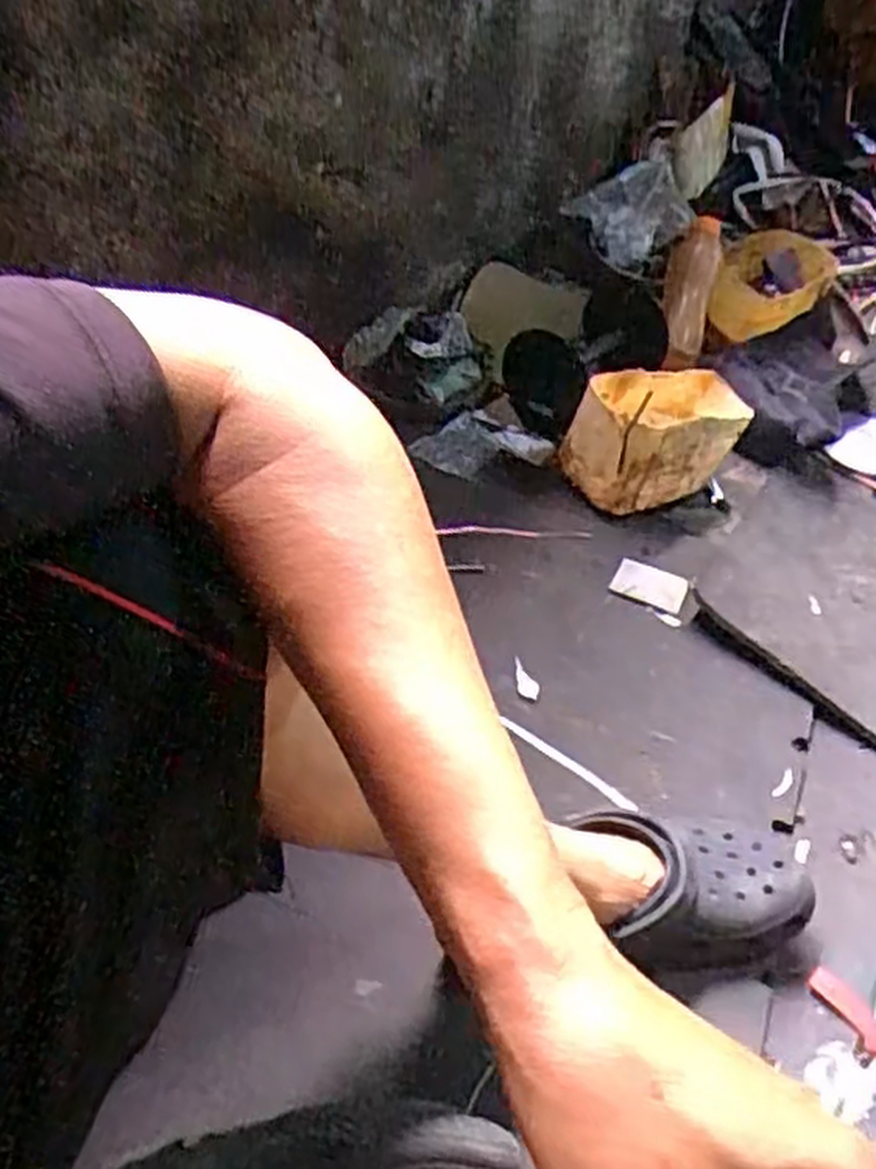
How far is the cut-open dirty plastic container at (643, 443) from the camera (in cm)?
104.1
